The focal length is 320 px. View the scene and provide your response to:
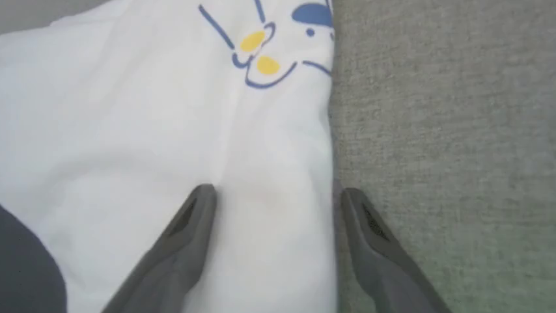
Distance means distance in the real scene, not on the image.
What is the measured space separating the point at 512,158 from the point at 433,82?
0.029 metres

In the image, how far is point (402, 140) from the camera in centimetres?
9.4

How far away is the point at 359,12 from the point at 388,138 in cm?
4.8

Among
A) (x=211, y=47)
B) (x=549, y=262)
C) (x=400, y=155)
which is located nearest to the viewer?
(x=549, y=262)

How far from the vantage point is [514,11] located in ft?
0.290

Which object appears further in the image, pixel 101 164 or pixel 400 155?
pixel 101 164

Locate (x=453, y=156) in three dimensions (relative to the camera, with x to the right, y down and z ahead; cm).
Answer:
(4.7, 0.0, 8.6)

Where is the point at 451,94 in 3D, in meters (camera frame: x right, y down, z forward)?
(0.048, -0.017, 0.091)

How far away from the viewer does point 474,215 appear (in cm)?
8.0

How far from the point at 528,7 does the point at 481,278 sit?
2.85 inches

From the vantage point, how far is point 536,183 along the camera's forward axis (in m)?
0.076

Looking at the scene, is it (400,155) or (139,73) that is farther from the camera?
(139,73)

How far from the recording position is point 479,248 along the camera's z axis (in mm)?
77

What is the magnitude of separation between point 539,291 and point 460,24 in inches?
2.88

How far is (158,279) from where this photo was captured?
73mm

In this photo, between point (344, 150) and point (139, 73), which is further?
point (139, 73)

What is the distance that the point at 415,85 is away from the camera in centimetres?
9.6

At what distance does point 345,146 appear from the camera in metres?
0.103

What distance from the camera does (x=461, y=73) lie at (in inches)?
3.58

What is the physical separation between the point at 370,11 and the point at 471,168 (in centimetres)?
6.2

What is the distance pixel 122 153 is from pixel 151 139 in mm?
17

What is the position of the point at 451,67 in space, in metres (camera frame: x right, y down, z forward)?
(0.049, -0.025, 0.093)

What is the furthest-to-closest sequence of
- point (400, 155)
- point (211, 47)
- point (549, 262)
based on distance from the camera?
point (211, 47) > point (400, 155) > point (549, 262)
